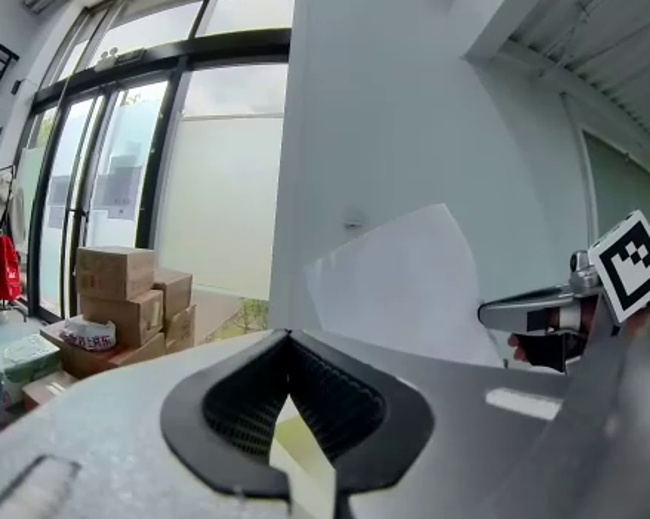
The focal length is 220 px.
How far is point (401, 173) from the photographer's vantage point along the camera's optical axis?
104.0cm

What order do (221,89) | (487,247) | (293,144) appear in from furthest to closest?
(221,89), (487,247), (293,144)

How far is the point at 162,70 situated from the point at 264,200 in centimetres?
150.3

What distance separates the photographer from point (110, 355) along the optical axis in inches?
19.79

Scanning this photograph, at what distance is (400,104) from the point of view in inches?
40.22

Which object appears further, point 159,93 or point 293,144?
point 159,93

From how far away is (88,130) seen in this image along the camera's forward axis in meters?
1.055

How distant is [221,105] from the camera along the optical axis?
4.023 feet

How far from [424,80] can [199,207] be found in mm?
1599

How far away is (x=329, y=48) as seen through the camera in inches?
38.17

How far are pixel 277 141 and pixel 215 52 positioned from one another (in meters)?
0.953

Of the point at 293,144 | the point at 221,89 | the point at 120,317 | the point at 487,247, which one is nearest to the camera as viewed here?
the point at 120,317

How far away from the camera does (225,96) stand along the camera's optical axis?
1.226 m

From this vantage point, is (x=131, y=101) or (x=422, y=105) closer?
(x=422, y=105)

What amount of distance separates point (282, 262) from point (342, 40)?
135.9cm

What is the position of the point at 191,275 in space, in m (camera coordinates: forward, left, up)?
(1.062, 0.703, -0.106)

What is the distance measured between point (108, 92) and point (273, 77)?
1583 millimetres

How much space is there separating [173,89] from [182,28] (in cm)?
84.2

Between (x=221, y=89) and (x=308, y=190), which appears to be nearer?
(x=308, y=190)

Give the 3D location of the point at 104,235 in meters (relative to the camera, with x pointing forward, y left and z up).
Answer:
(1.200, 1.674, 0.122)

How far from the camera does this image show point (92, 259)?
506 millimetres

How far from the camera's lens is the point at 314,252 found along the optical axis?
3.363 ft

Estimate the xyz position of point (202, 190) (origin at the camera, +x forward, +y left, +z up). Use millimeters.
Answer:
(1250, 791, 443)
